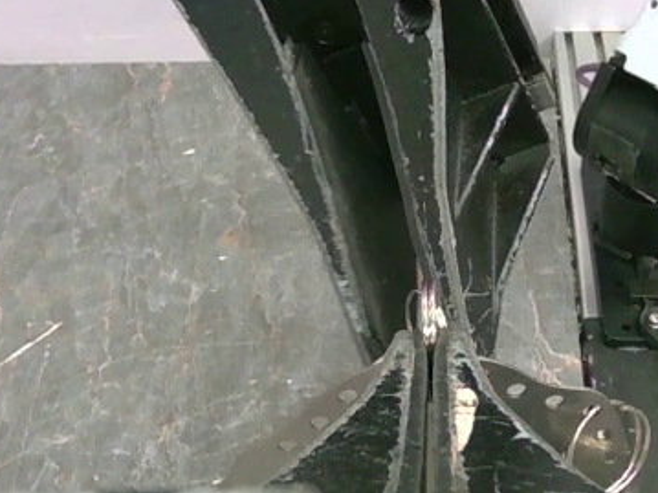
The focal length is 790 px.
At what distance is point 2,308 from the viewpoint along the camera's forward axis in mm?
616

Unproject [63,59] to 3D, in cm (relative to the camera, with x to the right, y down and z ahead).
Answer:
(-28.3, -20.3, 90.5)

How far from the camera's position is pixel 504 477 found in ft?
0.27

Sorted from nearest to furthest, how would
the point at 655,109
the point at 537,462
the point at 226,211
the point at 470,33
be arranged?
the point at 537,462
the point at 470,33
the point at 655,109
the point at 226,211

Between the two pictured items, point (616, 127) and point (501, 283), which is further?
point (616, 127)

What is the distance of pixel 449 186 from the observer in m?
0.17

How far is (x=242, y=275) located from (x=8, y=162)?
0.28m

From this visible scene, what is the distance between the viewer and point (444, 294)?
0.536 ft

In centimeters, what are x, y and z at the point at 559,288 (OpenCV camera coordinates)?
(16.7, 3.0, 55.4)

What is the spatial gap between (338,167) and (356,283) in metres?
0.03

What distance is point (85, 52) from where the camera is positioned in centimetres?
89.2

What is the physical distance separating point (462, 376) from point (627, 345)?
0.43 meters

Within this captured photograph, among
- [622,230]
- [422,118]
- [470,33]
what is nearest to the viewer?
[422,118]

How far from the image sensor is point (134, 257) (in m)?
0.64

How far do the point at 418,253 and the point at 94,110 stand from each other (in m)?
0.68

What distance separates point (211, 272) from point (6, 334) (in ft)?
0.48

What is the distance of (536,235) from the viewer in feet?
1.96

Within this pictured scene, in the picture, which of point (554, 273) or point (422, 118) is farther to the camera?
point (554, 273)

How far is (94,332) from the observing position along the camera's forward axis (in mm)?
587

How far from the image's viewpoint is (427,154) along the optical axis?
0.17m

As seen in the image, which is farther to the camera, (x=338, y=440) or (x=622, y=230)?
(x=622, y=230)

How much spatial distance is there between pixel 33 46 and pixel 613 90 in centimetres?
65.6

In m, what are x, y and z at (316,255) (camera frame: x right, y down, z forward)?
(-0.008, 0.007, 0.612)
